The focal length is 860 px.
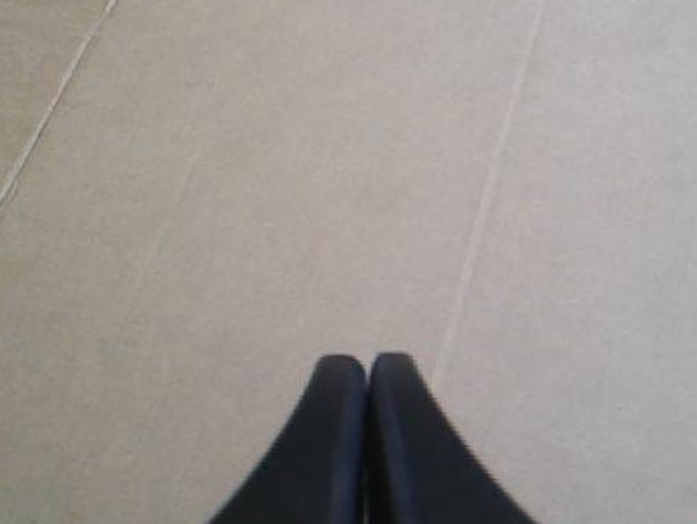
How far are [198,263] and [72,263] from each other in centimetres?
4.9

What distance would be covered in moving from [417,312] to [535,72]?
115 mm

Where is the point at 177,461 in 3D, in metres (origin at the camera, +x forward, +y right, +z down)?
(0.309, -0.059, 0.069)

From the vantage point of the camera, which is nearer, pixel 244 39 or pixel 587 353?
pixel 587 353

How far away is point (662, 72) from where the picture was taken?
1.154 feet

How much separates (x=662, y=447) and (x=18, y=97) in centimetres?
28.6

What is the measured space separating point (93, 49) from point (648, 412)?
0.869ft

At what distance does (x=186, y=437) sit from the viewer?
1.023 feet

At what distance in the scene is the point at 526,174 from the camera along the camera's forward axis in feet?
1.114

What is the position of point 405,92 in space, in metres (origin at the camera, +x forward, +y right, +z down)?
(0.354, 0.024, -0.070)

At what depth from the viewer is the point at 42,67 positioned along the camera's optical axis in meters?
0.367

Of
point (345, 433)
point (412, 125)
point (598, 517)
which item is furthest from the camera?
point (412, 125)

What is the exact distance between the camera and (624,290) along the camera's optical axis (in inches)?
12.70

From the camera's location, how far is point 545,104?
349 millimetres

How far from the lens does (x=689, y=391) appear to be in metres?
0.310

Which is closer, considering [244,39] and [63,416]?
[63,416]

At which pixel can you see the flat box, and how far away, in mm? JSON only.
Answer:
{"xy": [317, 72], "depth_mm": 359}

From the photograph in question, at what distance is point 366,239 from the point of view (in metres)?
0.333
